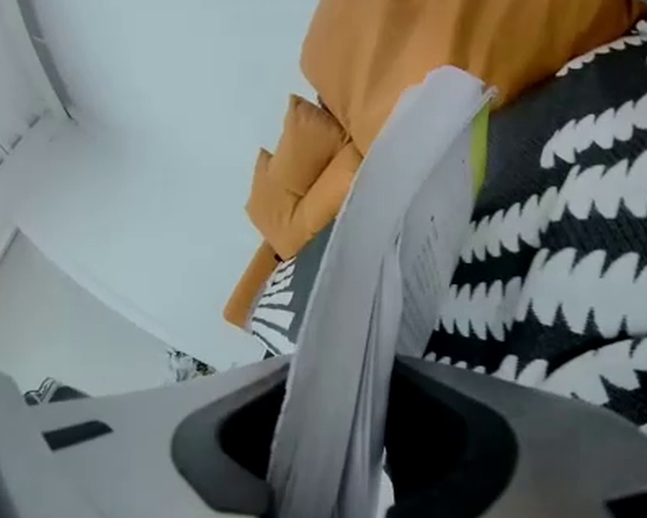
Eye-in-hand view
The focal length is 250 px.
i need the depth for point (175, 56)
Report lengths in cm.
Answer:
71.1cm
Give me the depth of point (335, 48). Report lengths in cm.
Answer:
35.5cm
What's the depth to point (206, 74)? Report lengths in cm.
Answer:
76.9cm
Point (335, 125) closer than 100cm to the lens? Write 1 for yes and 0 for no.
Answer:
1
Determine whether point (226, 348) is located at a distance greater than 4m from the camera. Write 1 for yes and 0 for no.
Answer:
0
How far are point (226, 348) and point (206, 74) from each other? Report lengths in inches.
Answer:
67.3in
